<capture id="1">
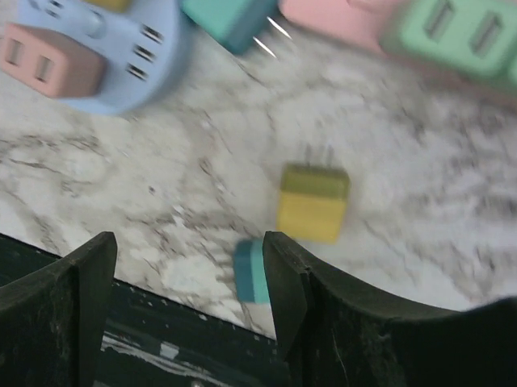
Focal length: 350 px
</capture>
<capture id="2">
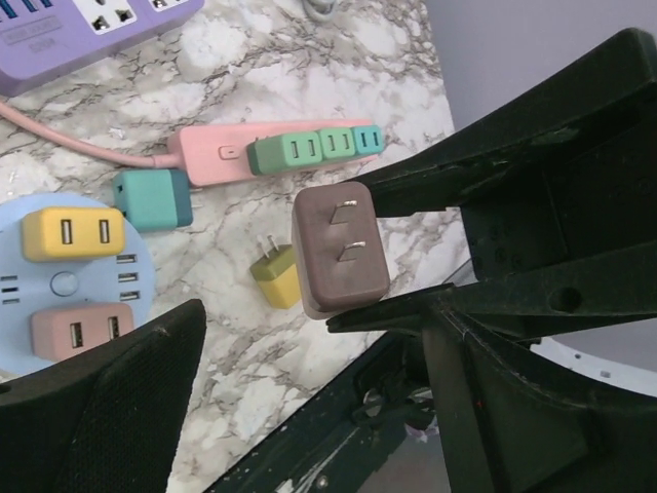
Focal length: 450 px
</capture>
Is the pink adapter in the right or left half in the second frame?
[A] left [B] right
[A] left
